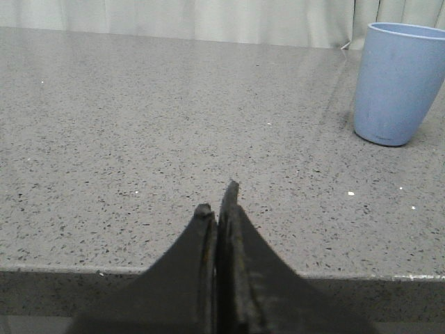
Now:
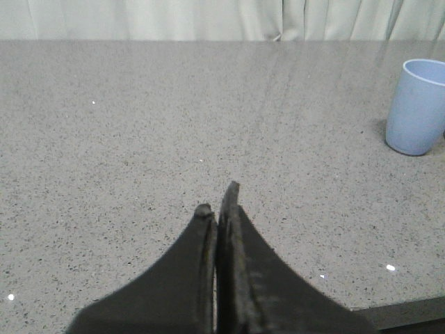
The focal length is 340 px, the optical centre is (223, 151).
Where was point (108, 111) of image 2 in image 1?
[170, 83]
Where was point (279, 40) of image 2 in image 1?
[347, 48]
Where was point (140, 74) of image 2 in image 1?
[203, 61]
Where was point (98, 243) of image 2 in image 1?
[153, 178]
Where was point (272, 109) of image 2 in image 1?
[347, 95]
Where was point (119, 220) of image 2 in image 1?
[178, 162]
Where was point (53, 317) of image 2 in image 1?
[94, 236]
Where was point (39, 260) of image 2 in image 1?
[87, 185]
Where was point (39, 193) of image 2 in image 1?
[94, 133]
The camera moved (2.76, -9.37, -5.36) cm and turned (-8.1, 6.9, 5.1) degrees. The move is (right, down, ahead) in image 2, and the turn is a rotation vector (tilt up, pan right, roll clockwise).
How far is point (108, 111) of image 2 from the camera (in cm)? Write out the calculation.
Same point in image 1: (170, 83)
Lens distortion: small
Without the rotation = (170, 83) rotated by (8.1, -6.9, -5.1) degrees = (115, 36)
Disparity in y = 36 - 111 = -75 px
Pixels from centre = 36 - 151 = -115 px
Depth = (focal length × move down - pixels from centre × move ahead) / disparity = (340 × (-9.37) - (-115) × (-5.36)) / (-75) = (-3185.8 - 616.4) / (-75) = -3802.2 / (-75) = 50.7 cm
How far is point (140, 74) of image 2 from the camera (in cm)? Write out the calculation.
Same point in image 1: (203, 61)
Lens distortion: small
Without the rotation = (203, 61) rotated by (8.1, -6.9, -5.1) degrees = (149, 9)
Disparity in y = 9 - 74 = -65 px
Pixels from centre = 9 - 151 = -142 px
Depth = (focal length × move down - pixels from centre × move ahead) / disparity = (340 × (-9.37) - (-142) × (-5.36)) / (-65) = (-3185.8 - 761.12) / (-65) = -3946.92 / (-65) = 60.7 cm
